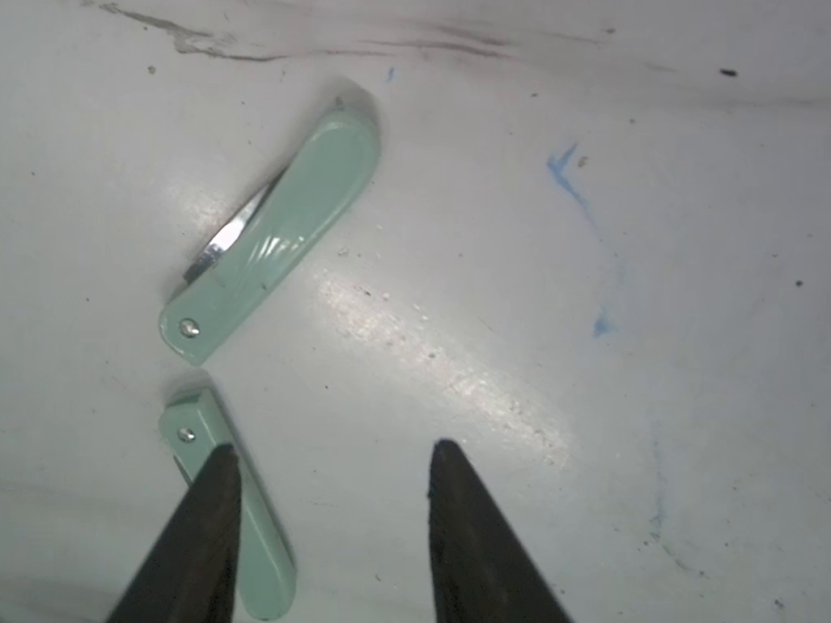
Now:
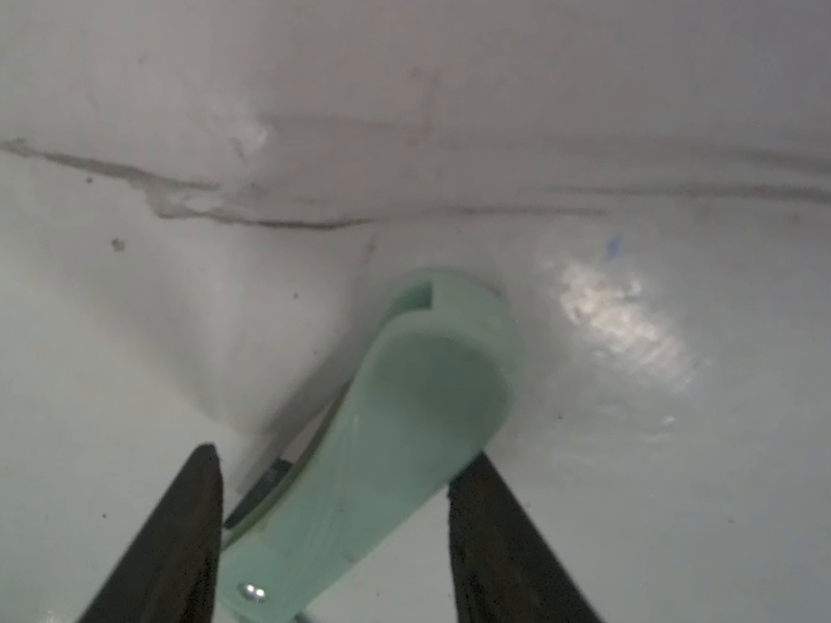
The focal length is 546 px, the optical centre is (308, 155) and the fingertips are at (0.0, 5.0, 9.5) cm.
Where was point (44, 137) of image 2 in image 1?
[128, 2]
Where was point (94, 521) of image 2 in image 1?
[63, 311]
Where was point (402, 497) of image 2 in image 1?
[310, 232]
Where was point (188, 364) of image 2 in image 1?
[173, 152]
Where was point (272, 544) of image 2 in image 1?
[217, 277]
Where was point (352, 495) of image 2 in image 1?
[279, 233]
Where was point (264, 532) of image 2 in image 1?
[214, 268]
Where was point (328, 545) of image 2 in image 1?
[254, 275]
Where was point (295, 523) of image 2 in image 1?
[239, 256]
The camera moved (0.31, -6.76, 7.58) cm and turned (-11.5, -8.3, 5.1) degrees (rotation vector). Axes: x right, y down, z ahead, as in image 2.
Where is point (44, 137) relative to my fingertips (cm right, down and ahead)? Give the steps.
Same point in image 1: (128, 2)
Lens distortion: small
With the camera's turn undone = (128, 2) rotated by (11.5, 8.3, -5.1) degrees = (184, -102)
Parallax in y = -102 − 137 = -239 px
Pixels from centre = -102 − 155 = -257 px
Depth = (focal length × move down − pixels from centre × move ahead) ÷ parallax = (546 × (-6.76) − (-257) × 7.58) ÷ (-239) = (-3690.96 − (-1948.06)) ÷ (-239) = -1742.9 ÷ (-239) = 7.3 cm
Right of the camera = (x − centre x) × depth ÷ focal length = (44 − 308) × 7.3 ÷ 546 = -3.5 cm
Down from the camera = (y − centre y) × depth ÷ focal length = (137 − 155) × 7.3 ÷ 546 = -0.2 cm
Offset = (right, down, depth) − fingertips = (-3.5, -0.2, 7.3) − (0.0, 5.0, 9.5) = (-3.5, -5.2, -2.2) cm
Between the fingers? no
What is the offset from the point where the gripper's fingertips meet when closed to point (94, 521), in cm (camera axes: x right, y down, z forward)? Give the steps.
Same point in image 1: (63, 311)
Lens distortion: small
With the camera's turn undone = (63, 311) rotated by (11.5, 8.3, -5.1) degrees = (169, 208)
Parallax in y = 208 − 521 = -313 px
Pixels from centre = 208 − 155 = 53 px
Depth = (focal length × move down − pixels from centre × move ahead) ÷ parallax = (546 × (-6.76) − 53 × 7.58) ÷ (-313) = (-3690.96 − 401.74) ÷ (-313) = -4092.7 ÷ (-313) = 13.1 cm
Right of the camera ≈ -5.2 cm
Down from the camera ≈ 8.2 cm
Offset = (right, down, depth) − fingertips = (-5.2, 8.2, 13.1) − (0.0, 5.0, 9.5) = (-5.2, 3.2, 3.6) cm
Between the fingers? no
